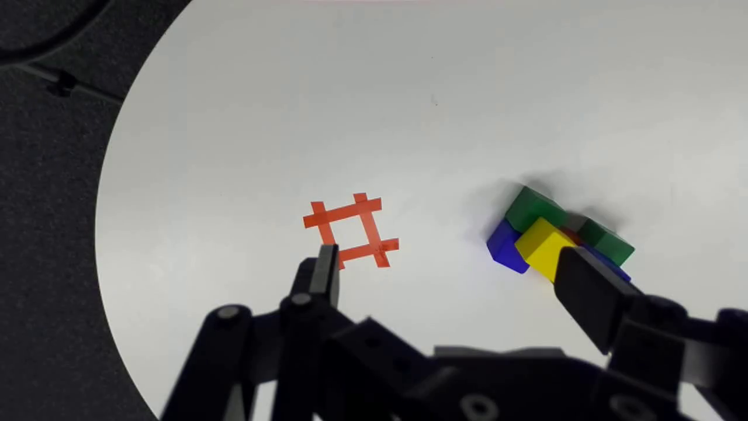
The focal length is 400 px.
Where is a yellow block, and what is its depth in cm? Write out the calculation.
Pixel: (541, 243)
Edges: (531, 266), (558, 230)
Size in the image = sqrt((558 - 531)^2 + (266 - 230)^2) = 45 px
Actual size ≈ 5.3 cm
Depth = focal length * actual size / size in the image = 400 * 5.3 / 45 = 47.1 cm
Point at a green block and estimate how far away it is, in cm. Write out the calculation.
Pixel: (530, 206)
Edges: (527, 228), (547, 198)
Size in the image = sqrt((547 - 527)^2 + (228 - 198)^2) = 36 px
Actual size ≈ 4.5 cm
Depth = focal length * actual size / size in the image = 400 * 4.5 / 36 = 50.0 cm
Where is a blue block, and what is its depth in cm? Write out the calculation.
Pixel: (502, 249)
Edges: (493, 233), (528, 266)
Size in the image = sqrt((528 - 493)^2 + (266 - 233)^2) = 48 px
Actual size ≈ 6.2 cm
Depth = focal length * actual size / size in the image = 400 * 6.2 / 48 = 51.7 cm
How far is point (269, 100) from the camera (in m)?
0.53
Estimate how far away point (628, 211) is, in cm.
55.1
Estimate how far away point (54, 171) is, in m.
1.45
